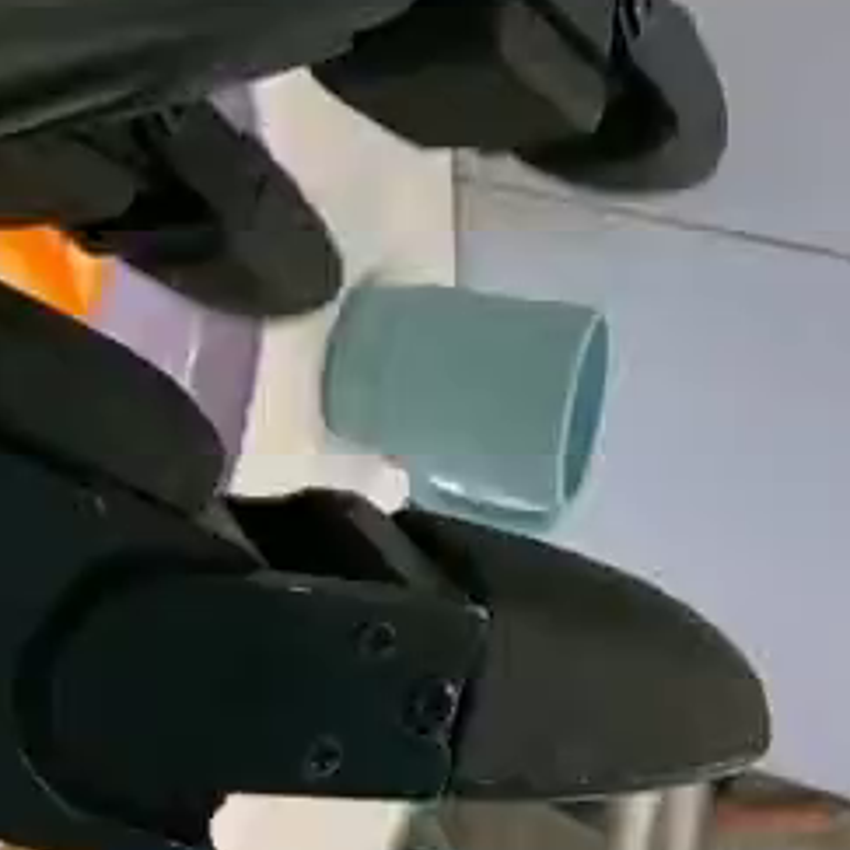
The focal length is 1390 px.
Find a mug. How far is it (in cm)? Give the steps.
Pixel: (473, 397)
Edge pixels: (323, 387), (601, 424)
Apparent size = √((601 − 323)² + (424 − 387)²) = 280 px
Real size ≈ 10.2 cm
Distance from the camera = focal length × real size ÷ apparent size = 1390 × 10.2 ÷ 280 = 50.6 cm
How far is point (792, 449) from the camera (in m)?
0.606
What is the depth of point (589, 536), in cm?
68.1
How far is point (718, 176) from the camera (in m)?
0.544
